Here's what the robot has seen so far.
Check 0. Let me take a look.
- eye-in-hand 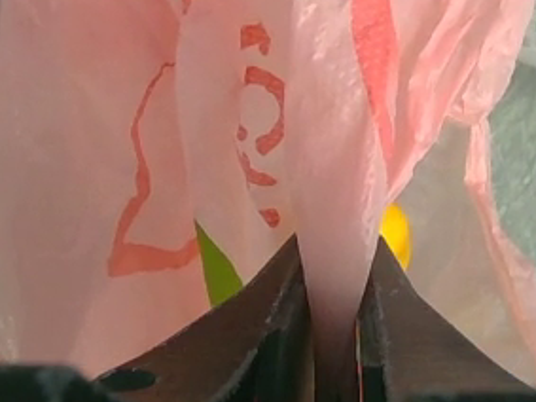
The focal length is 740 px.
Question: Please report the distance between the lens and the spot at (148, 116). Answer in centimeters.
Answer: roughly 18.3 cm

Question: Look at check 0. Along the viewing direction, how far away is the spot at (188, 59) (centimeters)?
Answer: roughly 15.4 cm

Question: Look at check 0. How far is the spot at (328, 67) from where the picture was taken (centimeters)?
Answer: roughly 12.3 cm

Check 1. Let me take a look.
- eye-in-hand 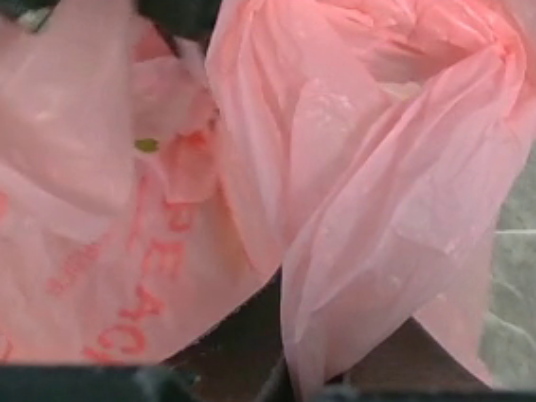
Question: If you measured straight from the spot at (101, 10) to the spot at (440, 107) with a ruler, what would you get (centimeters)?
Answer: roughly 8.4 cm

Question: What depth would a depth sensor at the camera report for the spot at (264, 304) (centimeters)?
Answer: roughly 10.4 cm

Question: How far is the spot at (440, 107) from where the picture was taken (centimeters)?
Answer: roughly 10.8 cm

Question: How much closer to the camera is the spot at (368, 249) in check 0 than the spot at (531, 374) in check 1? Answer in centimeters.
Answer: 23.3 cm

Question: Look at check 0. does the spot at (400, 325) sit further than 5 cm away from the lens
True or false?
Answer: true

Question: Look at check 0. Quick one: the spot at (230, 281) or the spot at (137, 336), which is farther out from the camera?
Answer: the spot at (137, 336)

